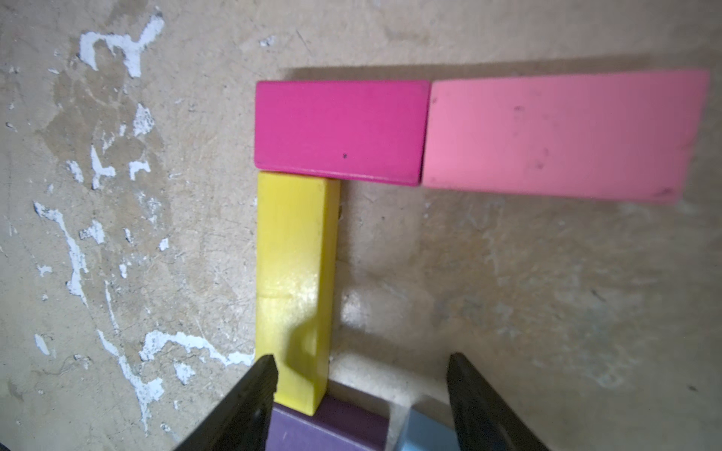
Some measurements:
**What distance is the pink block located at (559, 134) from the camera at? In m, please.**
0.065m

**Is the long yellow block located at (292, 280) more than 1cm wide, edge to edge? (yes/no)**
yes

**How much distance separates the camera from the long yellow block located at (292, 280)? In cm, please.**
9.6cm

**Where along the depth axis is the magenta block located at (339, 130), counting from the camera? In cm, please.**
8.2cm

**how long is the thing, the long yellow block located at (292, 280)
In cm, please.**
8.8cm

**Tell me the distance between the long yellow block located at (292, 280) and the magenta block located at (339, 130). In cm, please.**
5.4cm

